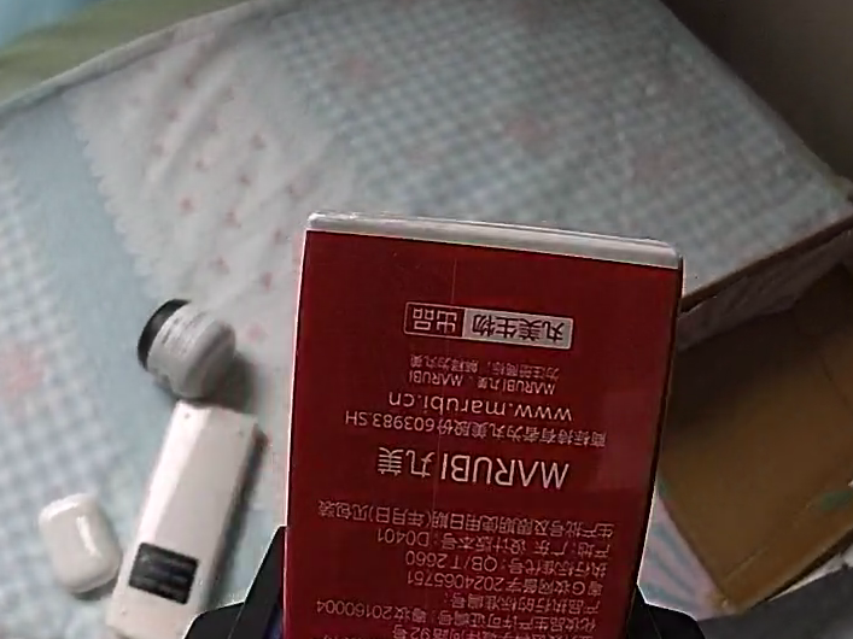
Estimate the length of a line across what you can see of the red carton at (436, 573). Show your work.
Real size ~ 4.1 cm
Endpoints: (286, 561), (631, 589)
Apparent size = sqrt((631 - 286)**2 + (589 - 561)**2) = 346 px
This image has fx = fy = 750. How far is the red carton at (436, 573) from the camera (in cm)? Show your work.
Depth = focal length * real size / apparent size = 750 * 4.1 / 346 = 8.9 cm
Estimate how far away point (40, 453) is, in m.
0.446
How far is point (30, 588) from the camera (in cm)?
40.9
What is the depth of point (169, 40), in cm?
59.9
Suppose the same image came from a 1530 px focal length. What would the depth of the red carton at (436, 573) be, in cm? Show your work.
Depth = focal length * real size / apparent size = 1530 * 4.1 / 346 = 18.1 cm
